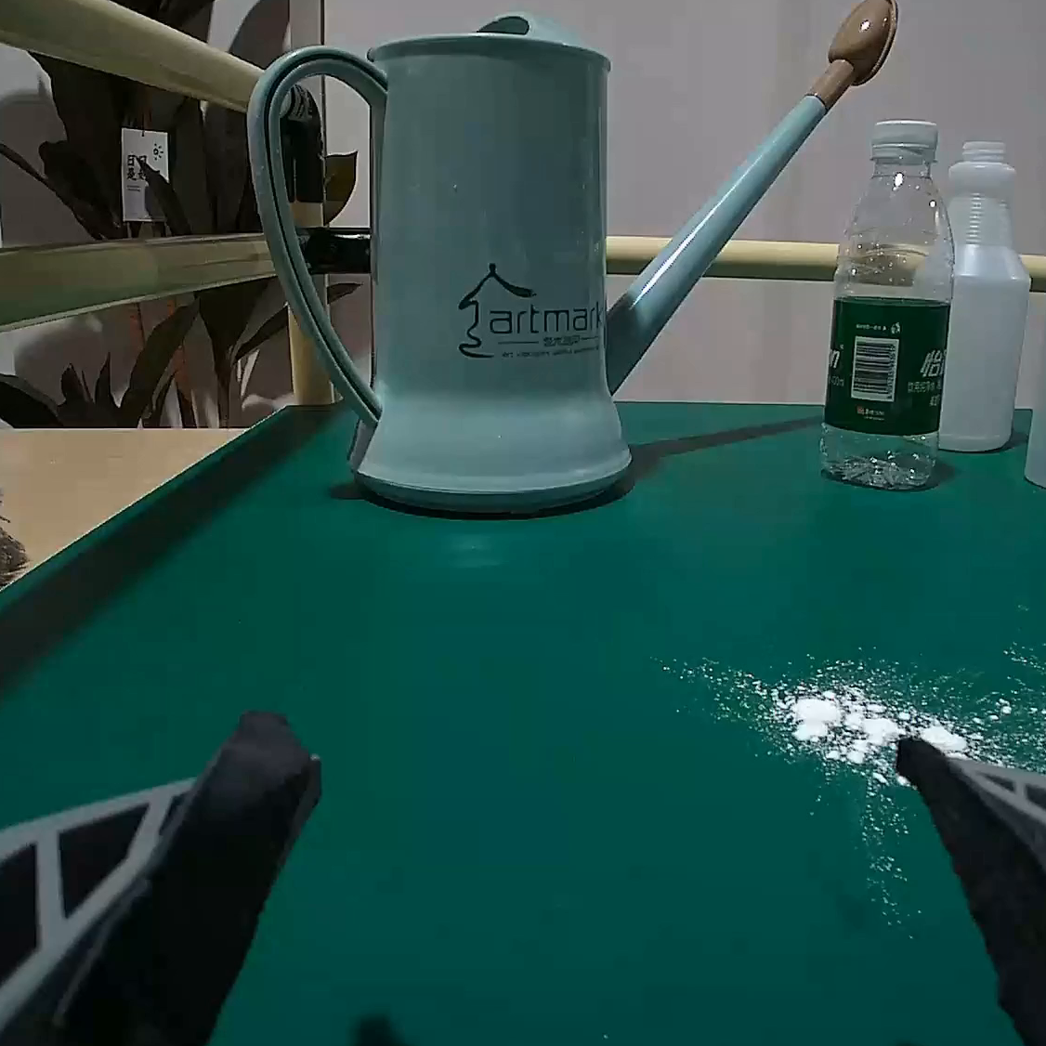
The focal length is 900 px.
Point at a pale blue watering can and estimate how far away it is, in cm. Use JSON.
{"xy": [488, 411], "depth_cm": 40.3}
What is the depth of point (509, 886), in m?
0.182
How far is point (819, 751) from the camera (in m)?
0.234
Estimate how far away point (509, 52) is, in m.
0.362
